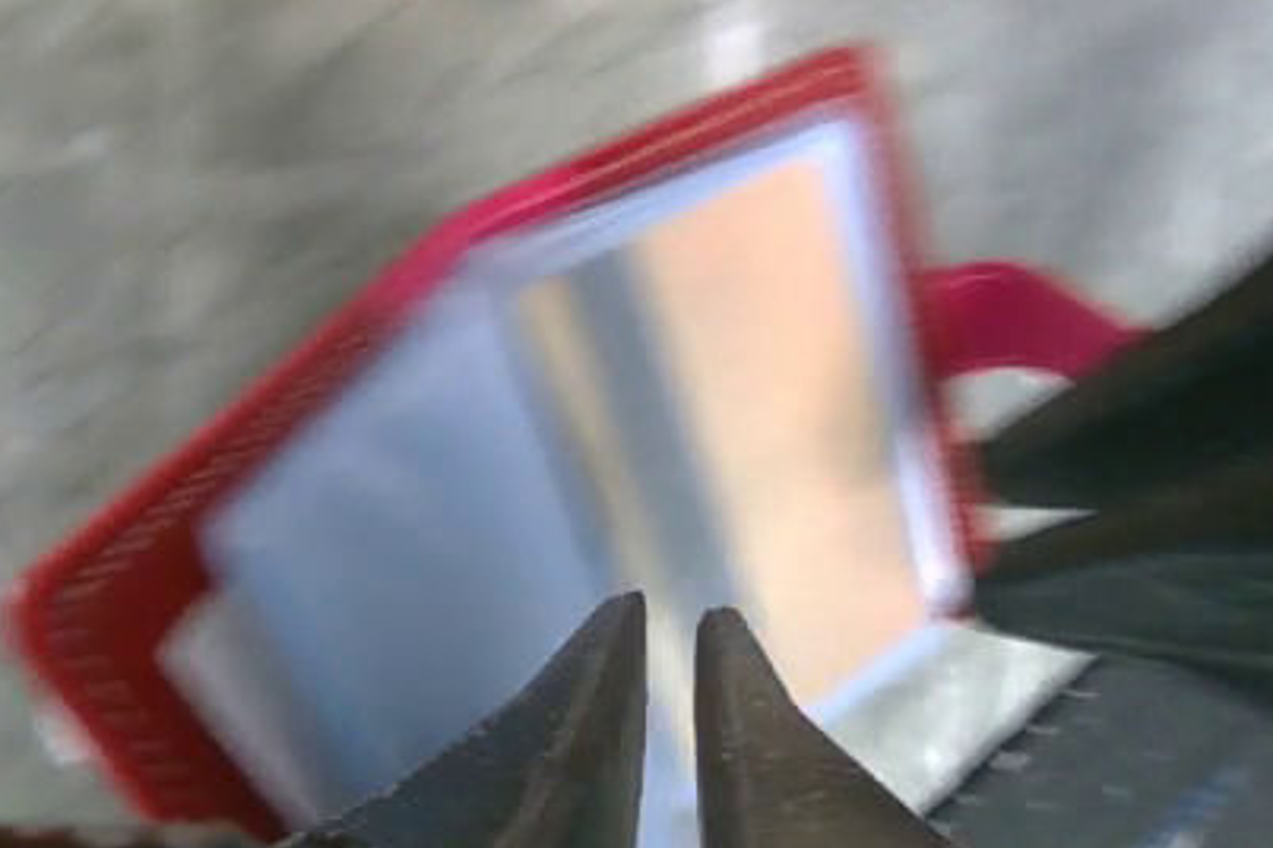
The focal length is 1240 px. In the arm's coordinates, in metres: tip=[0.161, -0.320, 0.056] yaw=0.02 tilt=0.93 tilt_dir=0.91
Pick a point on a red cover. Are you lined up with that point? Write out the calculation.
Red cover: at (93, 612)
Where the gripper would land if lowered vertically: (536, 577)
Offset right in the image ≈ -0.056 m
Offset up in the image ≈ 0.005 m, ignoring height (the point only appears below the landing spot because of the viewpoint)
Image right, in the arm's axes = (cos(yaw), sin(yaw)) = (cos(0.02), sin(0.02)) = (1.000, 0.020)
Image up, in the arm's axes = (-sin(yaw), cos(yaw)) = (-0.020, 1.000)
Move = offset right * image right + offset up * image up = -0.056 * (1.000, 0.020) + 0.005 * (-0.020, 1.000) = (-0.056, 0.004) m
Goal = tip + move = (0.161, -0.320) + (-0.056, 0.004) = (0.105, -0.316) m
Length of the move = sqrt((-0.056)^2 + 0.004^2) = 0.056 m
Lined up (within 0.02 m)? 0.056 >= 0.02, so no
